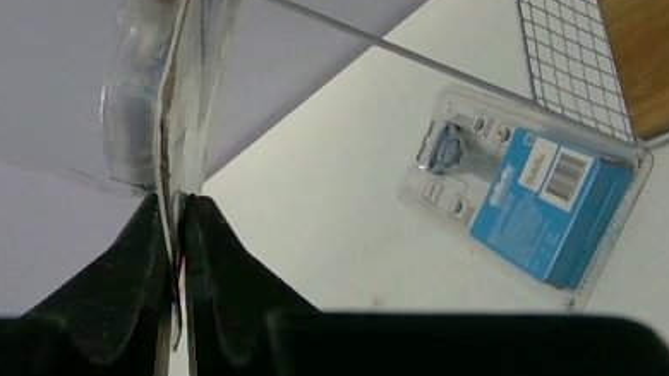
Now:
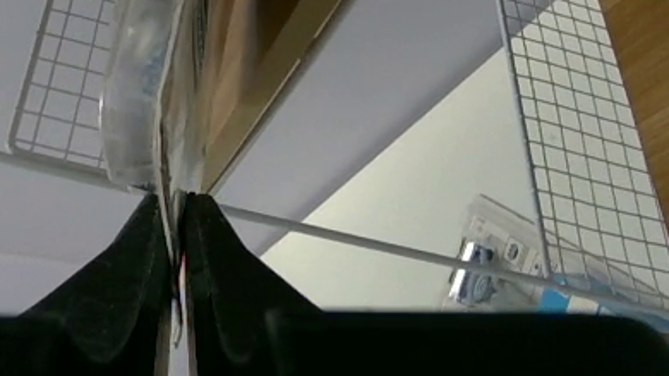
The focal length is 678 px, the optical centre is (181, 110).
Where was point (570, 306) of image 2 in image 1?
[533, 153]
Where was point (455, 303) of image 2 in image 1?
[426, 173]
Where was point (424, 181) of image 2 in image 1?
[396, 79]
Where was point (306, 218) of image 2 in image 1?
[271, 128]
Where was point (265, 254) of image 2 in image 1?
[225, 167]
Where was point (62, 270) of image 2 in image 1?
[24, 176]
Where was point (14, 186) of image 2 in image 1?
out of view
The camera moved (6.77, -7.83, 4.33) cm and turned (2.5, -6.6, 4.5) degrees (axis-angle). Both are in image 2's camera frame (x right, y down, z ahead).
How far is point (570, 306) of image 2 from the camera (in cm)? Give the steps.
In image 1: (533, 153)
Lens distortion: small
With the camera's turn undone = (533, 153) rotated by (-2.5, 6.6, -4.5) degrees = (644, 154)
Shift in y = 154 - 306 = -152 px
Pixels from centre = 154 - 110 = 44 px
Depth = (focal length × move down - pixels from centre × move ahead) / shift = (678 × (-7.83) - 44 × 4.33) / (-152) = (-5308.74 - 190.52) / (-152) = -5499.26 / (-152) = 36.2 cm
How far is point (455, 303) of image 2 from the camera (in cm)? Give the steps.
In image 1: (426, 173)
Lens distortion: small
With the camera's turn undone = (426, 173) rotated by (-2.5, 6.6, -4.5) degrees = (526, 183)
Shift in y = 183 - 303 = -120 px
Pixels from centre = 183 - 110 = 73 px
Depth = (focal length × move down - pixels from centre × move ahead) / shift = (678 × (-7.83) - 73 × 4.33) / (-120) = (-5308.74 - 316.09) / (-120) = -5624.83 / (-120) = 46.9 cm
